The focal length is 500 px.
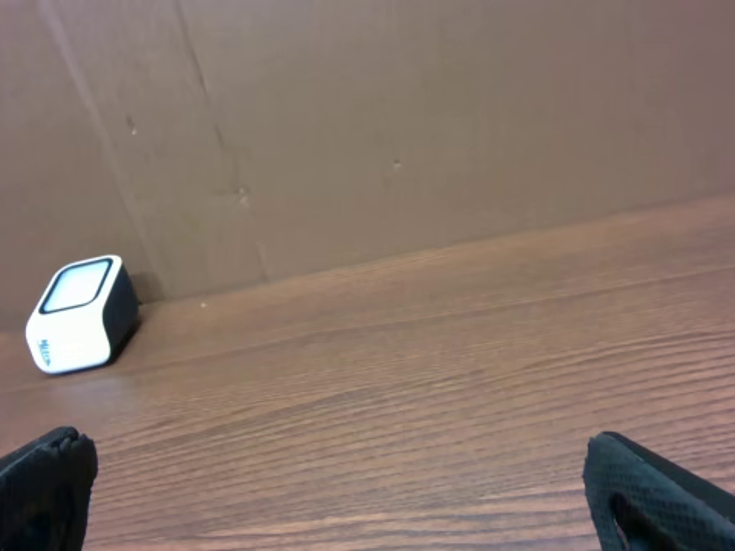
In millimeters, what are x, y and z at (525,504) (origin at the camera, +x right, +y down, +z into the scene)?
(91, 132, 289)

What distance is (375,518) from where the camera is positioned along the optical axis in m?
0.300

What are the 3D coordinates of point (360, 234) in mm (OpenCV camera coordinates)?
(-9, -52, 634)

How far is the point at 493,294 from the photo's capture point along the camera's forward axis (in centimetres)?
50.9

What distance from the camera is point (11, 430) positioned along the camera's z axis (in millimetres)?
462

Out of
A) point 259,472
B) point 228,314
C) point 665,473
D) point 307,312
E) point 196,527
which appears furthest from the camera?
point 228,314

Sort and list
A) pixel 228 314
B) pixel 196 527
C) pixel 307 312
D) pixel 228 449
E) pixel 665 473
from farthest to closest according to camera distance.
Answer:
pixel 228 314, pixel 307 312, pixel 228 449, pixel 196 527, pixel 665 473

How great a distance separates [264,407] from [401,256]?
0.960 feet

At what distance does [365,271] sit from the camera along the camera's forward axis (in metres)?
0.625

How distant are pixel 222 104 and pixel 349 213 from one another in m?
0.196

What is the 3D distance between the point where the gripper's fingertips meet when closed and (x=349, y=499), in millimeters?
247

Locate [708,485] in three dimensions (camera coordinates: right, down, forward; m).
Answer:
(0.050, 0.031, 0.074)

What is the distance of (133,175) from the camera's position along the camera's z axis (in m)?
0.599

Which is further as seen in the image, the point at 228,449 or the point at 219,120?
the point at 219,120

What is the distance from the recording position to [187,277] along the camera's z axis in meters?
0.660

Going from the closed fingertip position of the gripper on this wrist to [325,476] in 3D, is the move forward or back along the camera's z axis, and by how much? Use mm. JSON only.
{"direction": "forward", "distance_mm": 243}

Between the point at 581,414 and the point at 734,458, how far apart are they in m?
0.084

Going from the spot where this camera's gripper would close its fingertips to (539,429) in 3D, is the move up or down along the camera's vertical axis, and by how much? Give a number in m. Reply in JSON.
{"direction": "down", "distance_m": 0.069}

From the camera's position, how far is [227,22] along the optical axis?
0.526m

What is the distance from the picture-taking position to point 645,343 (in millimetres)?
394

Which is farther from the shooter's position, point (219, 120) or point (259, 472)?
point (219, 120)

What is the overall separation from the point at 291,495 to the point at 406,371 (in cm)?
14.3

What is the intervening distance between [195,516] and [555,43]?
0.561 meters

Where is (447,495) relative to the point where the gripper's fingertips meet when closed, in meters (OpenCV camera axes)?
(0.053, 0.100, 0.210)

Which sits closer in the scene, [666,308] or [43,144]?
[666,308]

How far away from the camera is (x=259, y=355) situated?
0.494 m

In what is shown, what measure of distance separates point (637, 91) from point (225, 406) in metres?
0.549
